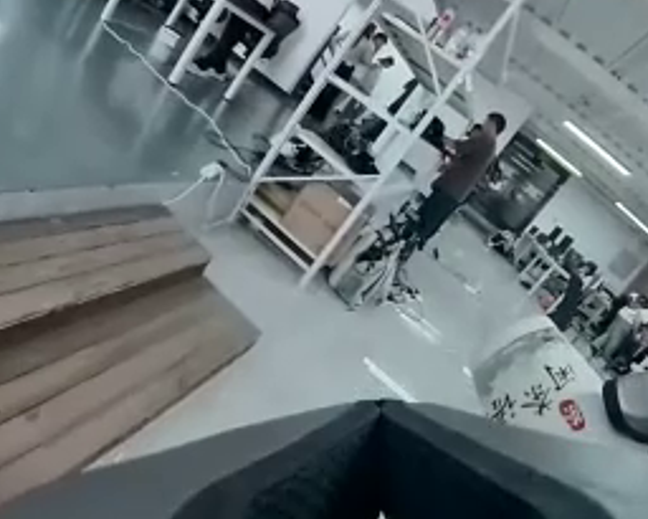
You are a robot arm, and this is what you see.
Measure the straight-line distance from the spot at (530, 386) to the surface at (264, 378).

4.7 feet

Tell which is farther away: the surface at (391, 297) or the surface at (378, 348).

The surface at (391, 297)

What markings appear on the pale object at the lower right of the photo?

It bears dark East Asian characters and a small red mark.

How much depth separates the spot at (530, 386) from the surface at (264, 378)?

4.3 feet

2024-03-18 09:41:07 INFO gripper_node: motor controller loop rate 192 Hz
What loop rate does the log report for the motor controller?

192 Hz

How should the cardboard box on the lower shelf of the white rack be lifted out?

With support from beneath

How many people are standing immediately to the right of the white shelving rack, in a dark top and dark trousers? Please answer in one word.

One

